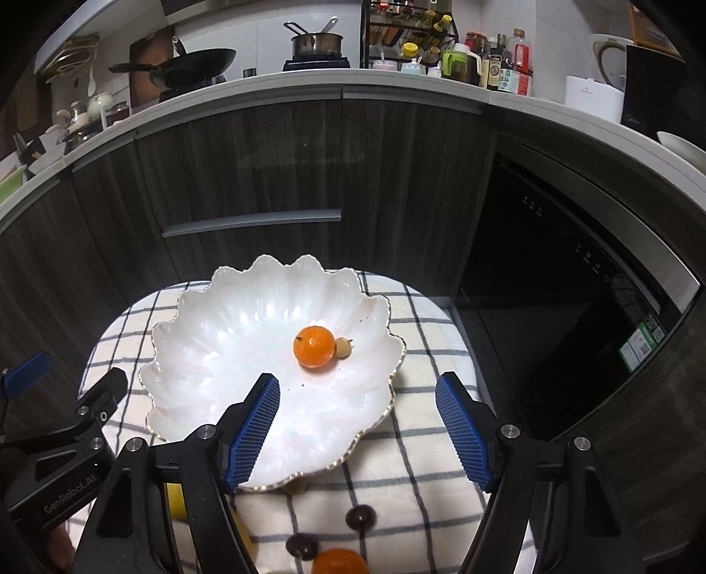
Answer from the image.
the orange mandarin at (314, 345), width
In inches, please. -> 1.8 in
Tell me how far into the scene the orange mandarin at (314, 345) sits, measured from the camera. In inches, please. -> 11.2 in
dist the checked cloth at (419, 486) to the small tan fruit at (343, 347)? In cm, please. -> 17.4 cm
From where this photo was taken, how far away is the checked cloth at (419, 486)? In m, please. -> 0.217 m
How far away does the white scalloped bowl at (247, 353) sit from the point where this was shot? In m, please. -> 0.321 m
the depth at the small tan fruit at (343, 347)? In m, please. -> 0.307 m
